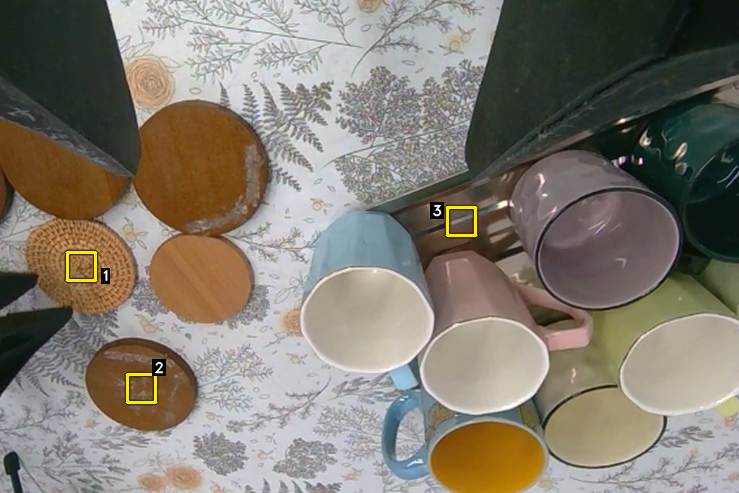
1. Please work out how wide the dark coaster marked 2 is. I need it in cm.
10.8 centimetres
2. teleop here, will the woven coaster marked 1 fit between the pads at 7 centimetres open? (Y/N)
N
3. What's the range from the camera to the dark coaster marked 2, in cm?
54.4 centimetres
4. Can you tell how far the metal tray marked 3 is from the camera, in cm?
44.2 centimetres
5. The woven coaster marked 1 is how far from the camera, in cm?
49.4 centimetres
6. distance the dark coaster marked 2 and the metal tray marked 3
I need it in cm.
33.9 centimetres
